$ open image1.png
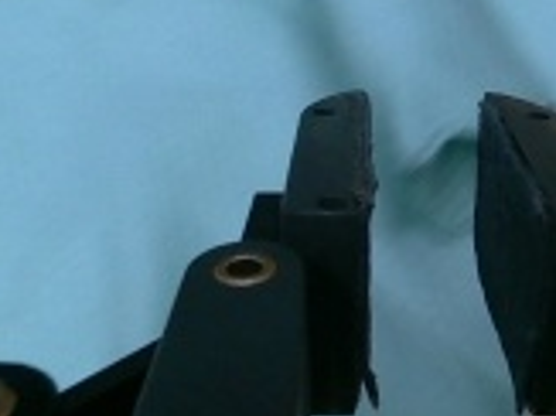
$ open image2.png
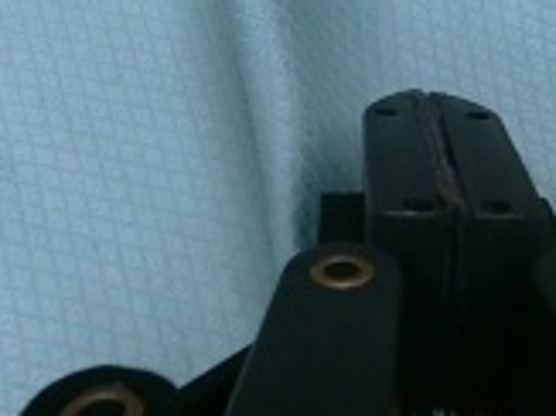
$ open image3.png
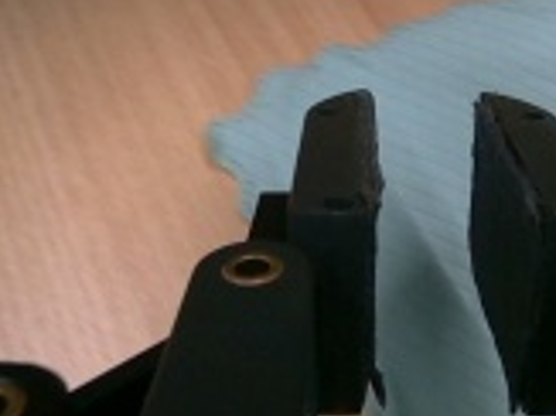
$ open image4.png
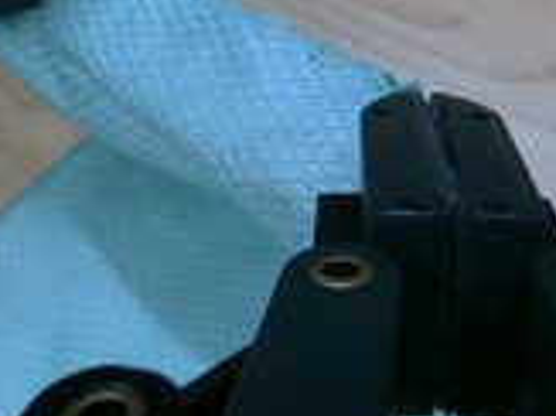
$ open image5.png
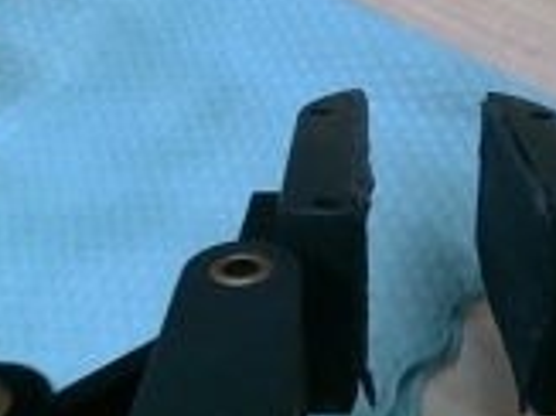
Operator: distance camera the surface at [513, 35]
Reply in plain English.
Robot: It's about 14.3 centimetres away.
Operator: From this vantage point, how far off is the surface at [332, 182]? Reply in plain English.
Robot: Looks like 7.6 centimetres.
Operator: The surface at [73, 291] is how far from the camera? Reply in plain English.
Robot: 14.1 centimetres from the camera.
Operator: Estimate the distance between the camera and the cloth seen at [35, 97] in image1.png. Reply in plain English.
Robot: It's 17.3 centimetres away.
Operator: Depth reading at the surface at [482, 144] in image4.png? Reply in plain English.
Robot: 9.0 centimetres or so.
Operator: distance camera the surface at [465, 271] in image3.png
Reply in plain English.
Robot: It's roughly 11.9 centimetres from the lens.
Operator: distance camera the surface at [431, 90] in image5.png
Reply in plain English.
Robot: Roughly 13.1 centimetres from the viewpoint.
